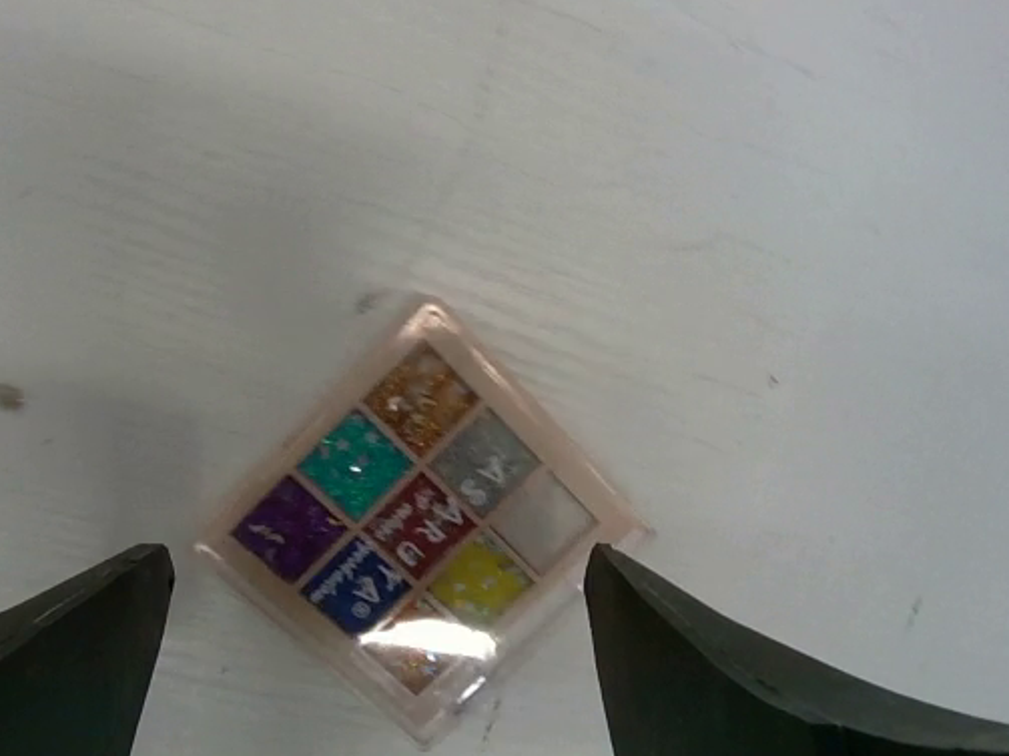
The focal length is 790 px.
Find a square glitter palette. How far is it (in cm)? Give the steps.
Position in the image: (416, 532)
Edges: (306, 642), (538, 406)
Span in pixels = sqrt((538 - 306)^2 + (642 - 406)^2) = 331 px
True span: about 7.1 cm
Depth = focal length * true span / span in pixels = 790 * 7.1 / 331 = 16.9 cm
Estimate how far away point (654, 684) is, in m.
0.110
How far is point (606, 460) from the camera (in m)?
0.173
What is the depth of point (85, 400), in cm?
15.6
